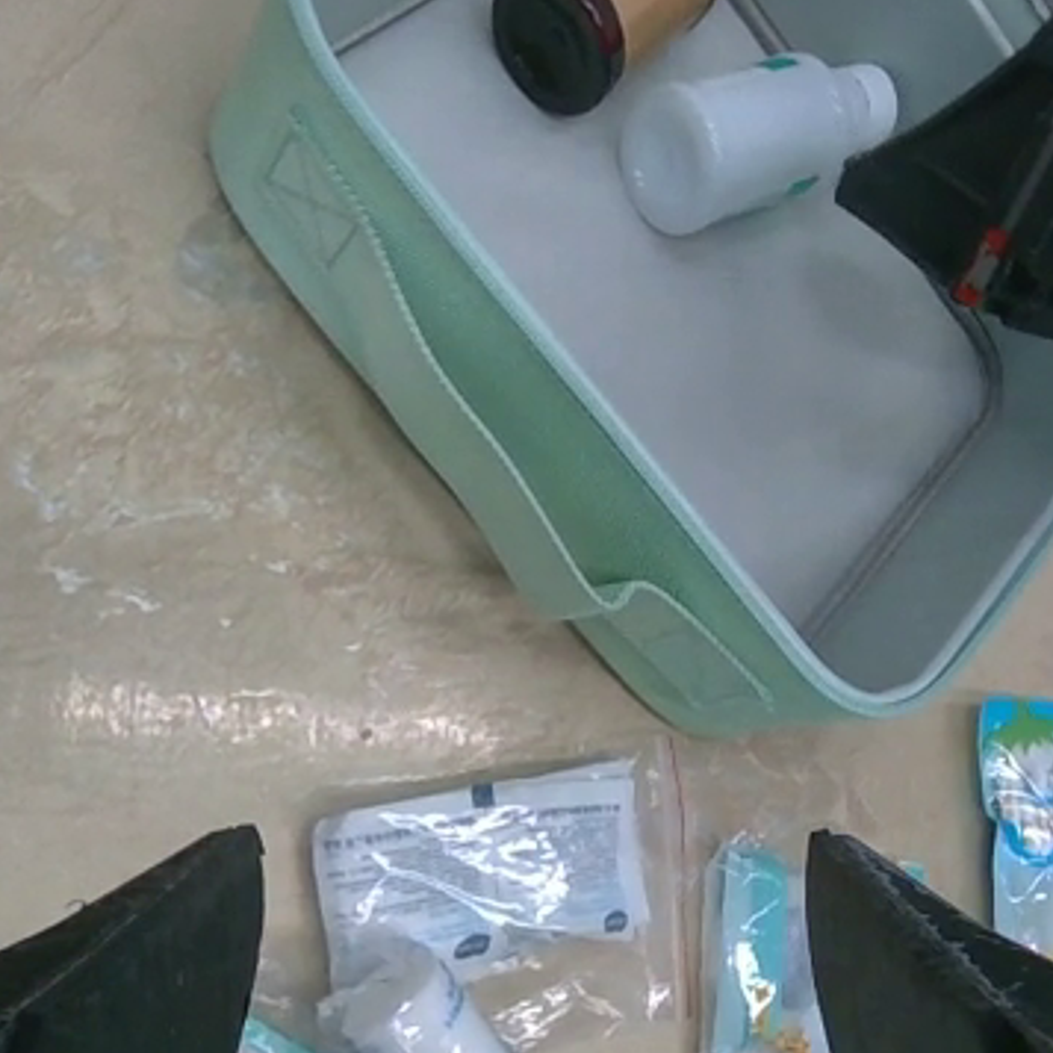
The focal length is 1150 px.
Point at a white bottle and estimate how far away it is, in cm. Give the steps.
Location: (730, 146)
Edge pixels: (737, 70), (782, 198)
Size in pixels = √((782 − 737)² + (198 − 70)²) = 136 px
Actual size ≈ 4.1 cm
Distance = focal length × actual size / size in pixels = 1150 × 4.1 / 136 = 34.7 cm
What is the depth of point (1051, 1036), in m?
0.081
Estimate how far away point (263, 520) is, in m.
0.317
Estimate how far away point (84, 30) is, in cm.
31.0
